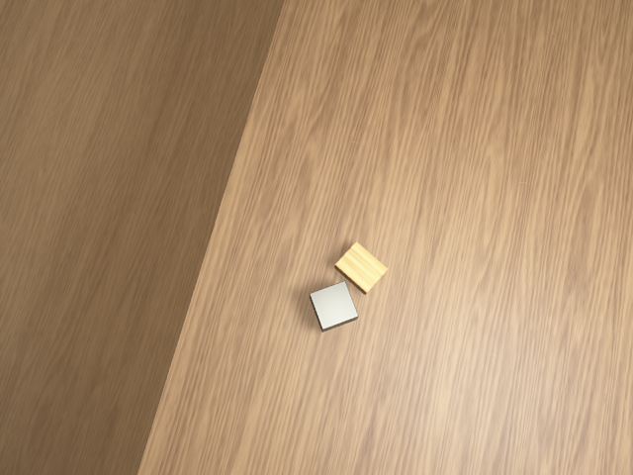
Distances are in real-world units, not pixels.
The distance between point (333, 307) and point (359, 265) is 7.8 centimetres.
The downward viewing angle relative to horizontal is 76 degrees.
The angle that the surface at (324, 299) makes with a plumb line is 90 degrees.
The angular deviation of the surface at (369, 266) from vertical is 90 degrees.
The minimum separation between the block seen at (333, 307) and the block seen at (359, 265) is 1.1 centimetres.
